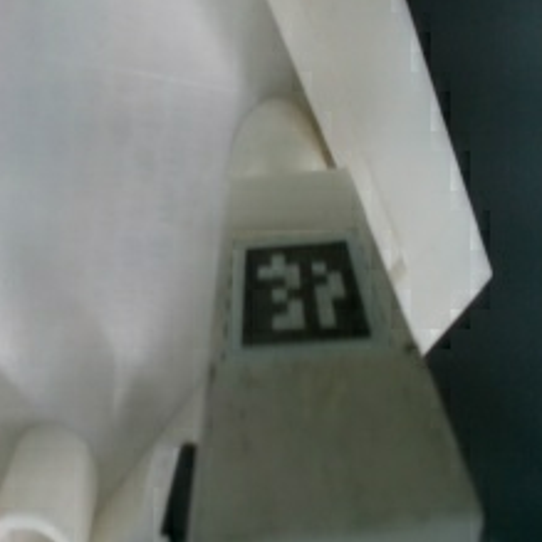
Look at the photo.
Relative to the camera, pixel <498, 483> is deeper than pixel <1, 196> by seven centimetres.
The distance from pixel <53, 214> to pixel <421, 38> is thirteen centimetres.
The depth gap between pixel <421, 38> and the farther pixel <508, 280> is three centimetres.
